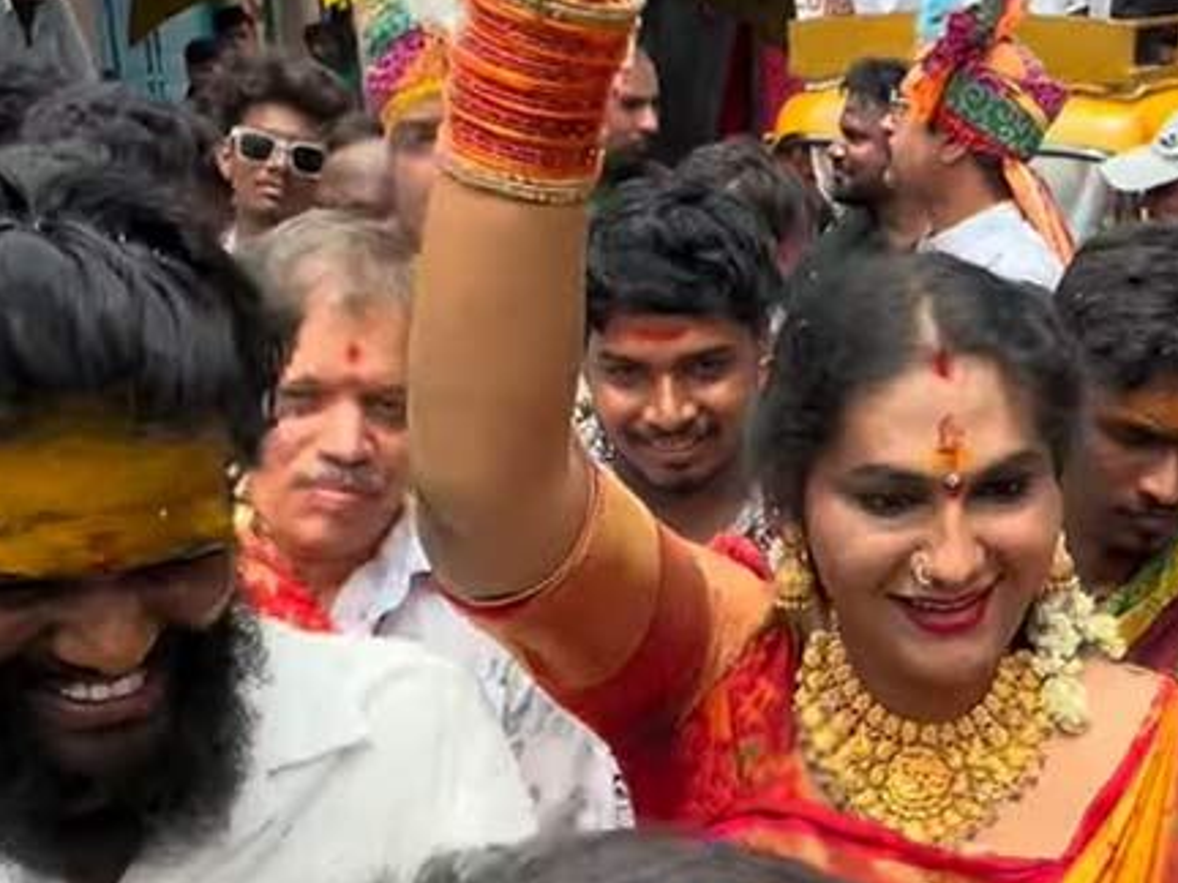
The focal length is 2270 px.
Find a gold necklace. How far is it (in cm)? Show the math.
Position in the image: (917, 750)
Endpoints: (794, 720), (1040, 769)
Apparent size = sqrt((1040 - 794)^2 + (769 - 720)^2) = 251 px
Actual size ≈ 13.0 cm
Depth = focal length * actual size / apparent size = 2270 * 13.0 / 251 = 117.6 cm
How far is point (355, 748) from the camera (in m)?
1.01
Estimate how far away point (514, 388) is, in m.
0.95
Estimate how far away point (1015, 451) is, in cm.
118.0
